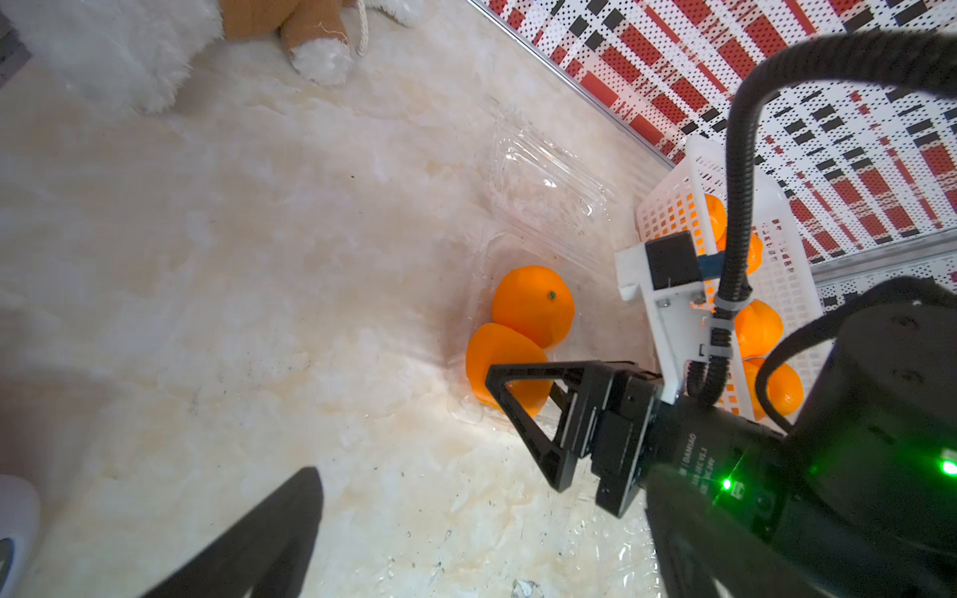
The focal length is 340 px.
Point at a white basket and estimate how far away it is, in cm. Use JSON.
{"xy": [782, 281], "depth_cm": 47.7}
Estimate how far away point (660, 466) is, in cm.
9.4
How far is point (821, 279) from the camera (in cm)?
75.5
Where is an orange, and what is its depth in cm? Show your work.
Location: (533, 304)
Endpoints: (500, 283), (572, 323)
Apparent size = √((572 − 500)² + (323 − 283)²) = 82 px
True size ≈ 7.2 cm
Distance from the camera = focal length × true size ÷ apparent size = 340 × 7.2 ÷ 82 = 29.9 cm
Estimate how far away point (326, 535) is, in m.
0.21
